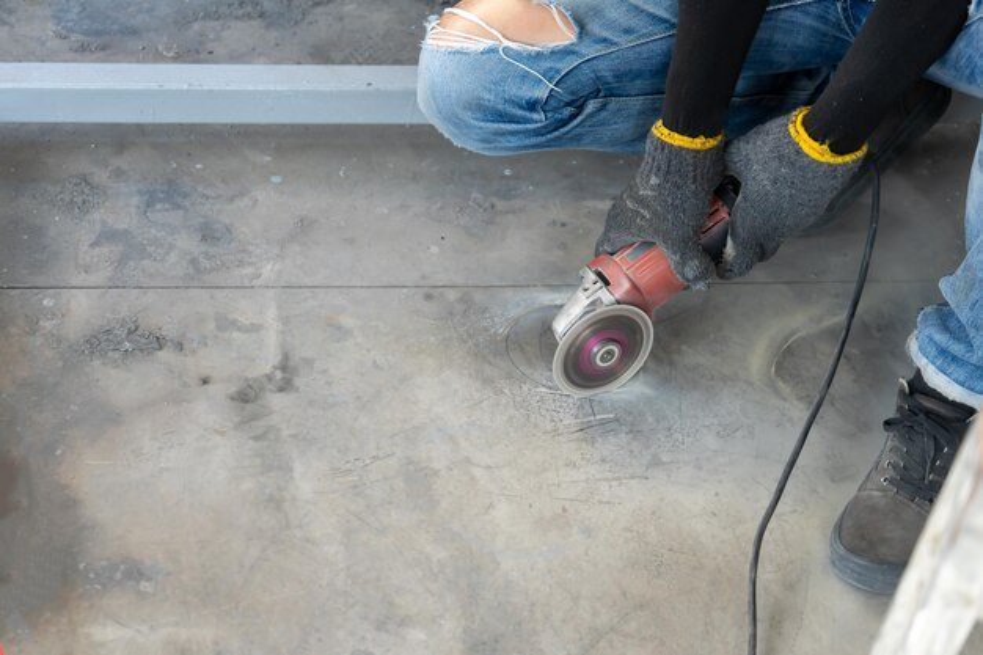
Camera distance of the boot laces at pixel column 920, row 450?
around 1.64 meters
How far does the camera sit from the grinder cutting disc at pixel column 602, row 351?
around 1.69 meters
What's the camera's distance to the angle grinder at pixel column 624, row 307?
around 1.65 meters
